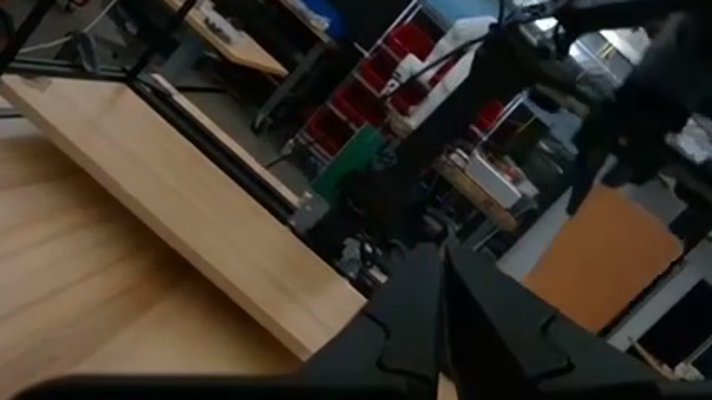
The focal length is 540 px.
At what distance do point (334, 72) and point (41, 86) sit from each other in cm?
341.0

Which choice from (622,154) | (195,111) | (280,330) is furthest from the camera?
(195,111)

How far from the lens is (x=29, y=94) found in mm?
480

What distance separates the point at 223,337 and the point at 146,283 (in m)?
0.08

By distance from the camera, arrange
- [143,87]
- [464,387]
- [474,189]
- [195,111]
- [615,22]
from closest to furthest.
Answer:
[464,387], [615,22], [143,87], [195,111], [474,189]

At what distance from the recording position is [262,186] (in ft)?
2.68

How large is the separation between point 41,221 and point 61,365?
0.14 metres

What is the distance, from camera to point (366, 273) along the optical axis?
0.77 m

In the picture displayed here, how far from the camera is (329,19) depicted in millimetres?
3839

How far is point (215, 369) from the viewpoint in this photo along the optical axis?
17.39 inches

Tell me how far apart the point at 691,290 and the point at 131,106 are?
14.733 ft

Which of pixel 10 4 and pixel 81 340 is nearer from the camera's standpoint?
pixel 81 340

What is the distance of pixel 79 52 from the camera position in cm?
68.8

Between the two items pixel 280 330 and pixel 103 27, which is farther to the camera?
pixel 103 27

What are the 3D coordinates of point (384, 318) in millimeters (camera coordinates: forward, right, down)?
(72, 4, 16)

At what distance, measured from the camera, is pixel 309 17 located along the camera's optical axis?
3.78 metres

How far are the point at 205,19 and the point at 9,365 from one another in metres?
1.93

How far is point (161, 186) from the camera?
52.4 cm

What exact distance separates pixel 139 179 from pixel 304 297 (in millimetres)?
191

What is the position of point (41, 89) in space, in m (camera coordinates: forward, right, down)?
(0.501, -0.282, -0.100)

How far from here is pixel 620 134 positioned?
42.2cm

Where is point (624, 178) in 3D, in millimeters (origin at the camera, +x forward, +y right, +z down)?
(420, 216, -17)
